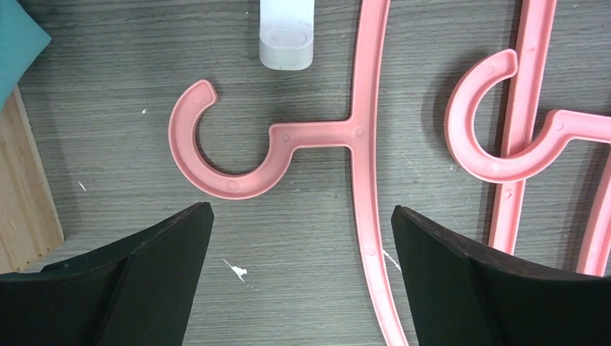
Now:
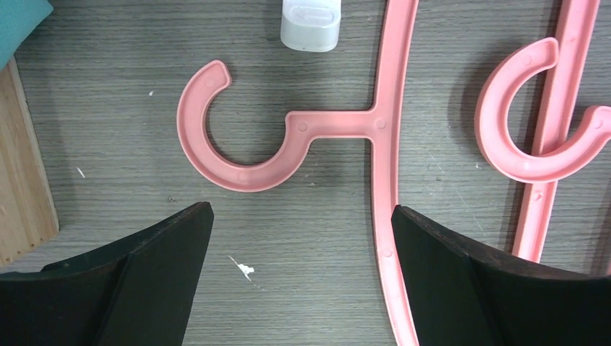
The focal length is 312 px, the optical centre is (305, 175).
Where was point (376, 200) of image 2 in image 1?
[357, 202]
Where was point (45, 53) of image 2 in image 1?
[46, 78]
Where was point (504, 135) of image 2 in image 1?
[472, 140]
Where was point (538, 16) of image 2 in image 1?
[500, 28]
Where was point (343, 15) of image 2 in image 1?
[317, 34]
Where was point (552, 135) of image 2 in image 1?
[518, 137]
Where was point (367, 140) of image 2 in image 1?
[347, 148]
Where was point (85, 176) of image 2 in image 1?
[86, 189]
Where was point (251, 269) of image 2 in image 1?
[244, 271]
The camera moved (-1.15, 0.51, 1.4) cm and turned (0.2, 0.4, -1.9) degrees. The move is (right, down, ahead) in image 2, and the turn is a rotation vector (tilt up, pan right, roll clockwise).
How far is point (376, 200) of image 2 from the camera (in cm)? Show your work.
In image 1: (357, 202)
Lens distortion: small
Without the rotation = (357, 202) rotated by (-0.2, -0.4, 1.9) degrees = (354, 205)
Parallax in x = 354 - 376 = -22 px
Pixels from centre = 354 - 305 = 49 px
Depth = (focal length * move right - pixels from centre * move ahead) / parallax = (312 * (-1.15) - 49 * 1.4) / (-22) = (-358.8 - 68.6) / (-22) = -427.4 / (-22) = 19.4 cm
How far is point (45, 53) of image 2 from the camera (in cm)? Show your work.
In image 1: (46, 78)
Lens distortion: small
Without the rotation = (46, 78) rotated by (-0.2, -0.4, 1.9) degrees = (46, 70)
Parallax in y = 70 - 53 = 17 px
Pixels from centre = 70 - 175 = -105 px
Depth = (focal length * move down - pixels from centre * move ahead) / parallax = (312 * 0.51 - (-105) * 1.4) / 17 = (159.12 - (-147)) / 17 = 306.12 / 17 = 18.0 cm
